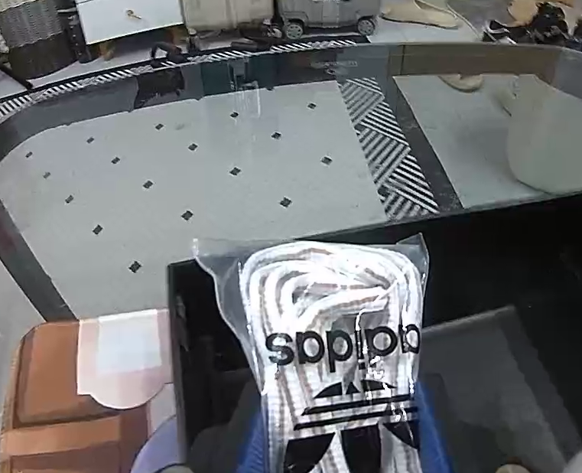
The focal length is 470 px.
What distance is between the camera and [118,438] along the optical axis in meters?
0.18

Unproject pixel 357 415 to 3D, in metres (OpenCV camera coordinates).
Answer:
(0.015, 0.043, 0.106)

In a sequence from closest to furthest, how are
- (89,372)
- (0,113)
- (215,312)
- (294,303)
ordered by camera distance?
(294,303) < (215,312) < (89,372) < (0,113)

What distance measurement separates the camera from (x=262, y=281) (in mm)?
116

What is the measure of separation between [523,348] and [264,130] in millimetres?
301

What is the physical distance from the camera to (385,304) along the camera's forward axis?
117mm

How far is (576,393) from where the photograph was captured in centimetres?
15.0

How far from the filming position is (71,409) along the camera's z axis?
189mm

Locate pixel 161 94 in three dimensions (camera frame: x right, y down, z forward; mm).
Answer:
(-126, -136, 427)

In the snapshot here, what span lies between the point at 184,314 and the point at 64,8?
64.34 inches

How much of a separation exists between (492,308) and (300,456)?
120mm

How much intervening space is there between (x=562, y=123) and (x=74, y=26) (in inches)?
60.64

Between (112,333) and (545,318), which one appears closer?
(545,318)

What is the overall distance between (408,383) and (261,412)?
0.125ft

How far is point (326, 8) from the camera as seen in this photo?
1377 millimetres

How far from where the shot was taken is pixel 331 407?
106 millimetres

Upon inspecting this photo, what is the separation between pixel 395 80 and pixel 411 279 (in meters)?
0.36

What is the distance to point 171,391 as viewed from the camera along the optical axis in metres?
0.19

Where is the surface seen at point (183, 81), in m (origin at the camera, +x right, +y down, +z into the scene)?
(-0.105, -0.147, 0.425)

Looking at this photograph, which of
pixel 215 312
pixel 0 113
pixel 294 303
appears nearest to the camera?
pixel 294 303

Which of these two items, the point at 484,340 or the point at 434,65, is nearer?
the point at 484,340

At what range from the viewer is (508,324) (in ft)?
0.60

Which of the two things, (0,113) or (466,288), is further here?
(0,113)
